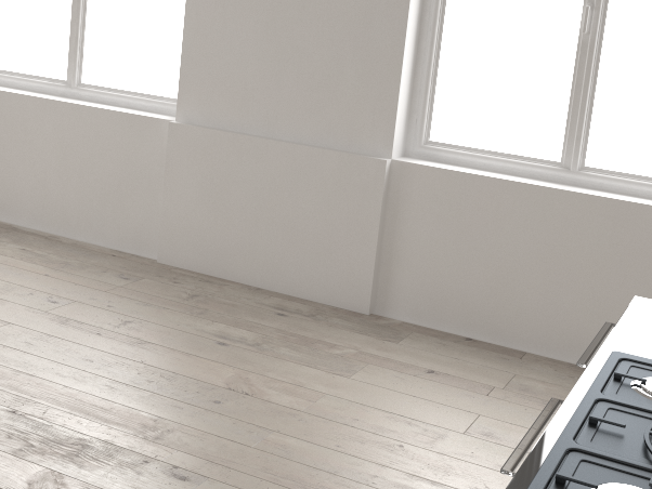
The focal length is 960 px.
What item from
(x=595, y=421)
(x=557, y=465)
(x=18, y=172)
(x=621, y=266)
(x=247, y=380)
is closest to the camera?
(x=557, y=465)

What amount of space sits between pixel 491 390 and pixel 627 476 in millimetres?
2728

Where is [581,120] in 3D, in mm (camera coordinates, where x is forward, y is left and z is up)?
(4605, -1246, 604)

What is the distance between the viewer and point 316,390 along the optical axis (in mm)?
4026

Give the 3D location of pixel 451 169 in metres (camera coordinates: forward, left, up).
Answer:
(4.79, -0.63, 0.38)

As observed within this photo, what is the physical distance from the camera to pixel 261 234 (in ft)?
17.3

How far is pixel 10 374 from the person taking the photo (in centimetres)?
387

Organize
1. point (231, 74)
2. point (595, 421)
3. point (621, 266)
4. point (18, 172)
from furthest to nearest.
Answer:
point (18, 172) > point (231, 74) > point (621, 266) > point (595, 421)

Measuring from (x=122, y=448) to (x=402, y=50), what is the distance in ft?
8.01

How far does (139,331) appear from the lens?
14.7 ft

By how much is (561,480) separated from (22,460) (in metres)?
2.23

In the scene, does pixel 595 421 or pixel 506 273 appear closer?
pixel 595 421

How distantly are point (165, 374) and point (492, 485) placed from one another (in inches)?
55.9

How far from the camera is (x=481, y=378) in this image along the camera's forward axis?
171 inches

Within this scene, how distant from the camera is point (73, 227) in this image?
592cm

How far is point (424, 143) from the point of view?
16.4 ft

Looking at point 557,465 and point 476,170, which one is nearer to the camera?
point 557,465

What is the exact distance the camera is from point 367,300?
5.04 meters

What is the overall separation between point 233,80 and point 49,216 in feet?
5.21

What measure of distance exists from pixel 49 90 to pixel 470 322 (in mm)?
3077

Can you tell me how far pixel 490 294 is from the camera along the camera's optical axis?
189 inches

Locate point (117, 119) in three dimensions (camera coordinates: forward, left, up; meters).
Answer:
(5.64, 1.23, 0.74)

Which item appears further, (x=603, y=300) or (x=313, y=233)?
(x=313, y=233)
